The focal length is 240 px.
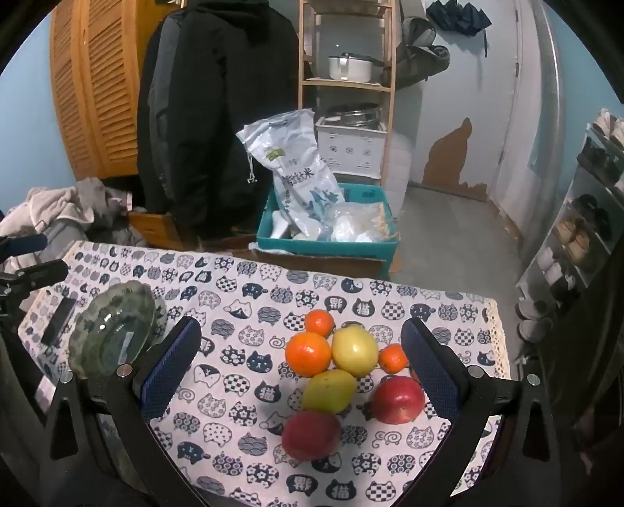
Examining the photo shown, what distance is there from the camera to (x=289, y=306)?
418 millimetres

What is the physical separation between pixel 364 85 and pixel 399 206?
72.0cm

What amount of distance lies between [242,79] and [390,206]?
3.107 feet

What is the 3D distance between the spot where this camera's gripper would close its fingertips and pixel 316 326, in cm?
23.7

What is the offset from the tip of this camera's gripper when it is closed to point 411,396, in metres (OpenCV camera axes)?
(0.136, 0.145, 0.110)

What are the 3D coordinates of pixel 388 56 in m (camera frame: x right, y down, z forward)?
(0.318, -0.718, 0.620)

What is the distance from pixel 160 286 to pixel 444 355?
523 mm

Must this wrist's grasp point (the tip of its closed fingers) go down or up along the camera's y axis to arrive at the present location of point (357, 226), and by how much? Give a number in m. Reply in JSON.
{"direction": "up", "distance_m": 0.103}

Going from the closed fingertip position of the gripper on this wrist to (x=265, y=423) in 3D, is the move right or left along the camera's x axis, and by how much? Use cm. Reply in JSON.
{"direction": "left", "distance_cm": 5.1}

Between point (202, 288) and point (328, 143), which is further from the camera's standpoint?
point (328, 143)

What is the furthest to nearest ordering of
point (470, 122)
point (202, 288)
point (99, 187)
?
point (470, 122), point (99, 187), point (202, 288)

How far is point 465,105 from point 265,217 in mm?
1451

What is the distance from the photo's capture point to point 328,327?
13.87 inches

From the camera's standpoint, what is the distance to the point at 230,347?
0.36 meters

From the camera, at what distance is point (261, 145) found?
537mm

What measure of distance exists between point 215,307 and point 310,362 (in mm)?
194

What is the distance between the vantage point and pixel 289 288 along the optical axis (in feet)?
1.43

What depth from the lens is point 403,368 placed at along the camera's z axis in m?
0.30

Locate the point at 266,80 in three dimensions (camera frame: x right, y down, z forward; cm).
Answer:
(-9.8, -48.5, 54.9)

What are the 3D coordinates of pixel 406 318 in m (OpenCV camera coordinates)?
(0.182, 0.114, 0.381)

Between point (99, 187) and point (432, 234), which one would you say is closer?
point (99, 187)

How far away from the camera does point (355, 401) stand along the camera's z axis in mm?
299

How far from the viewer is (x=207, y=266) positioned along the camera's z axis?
457 millimetres

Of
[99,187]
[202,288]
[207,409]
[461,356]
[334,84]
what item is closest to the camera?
[207,409]

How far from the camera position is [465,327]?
347 mm

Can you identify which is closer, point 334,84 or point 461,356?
point 461,356

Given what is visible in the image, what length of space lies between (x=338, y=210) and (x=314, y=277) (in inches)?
8.83
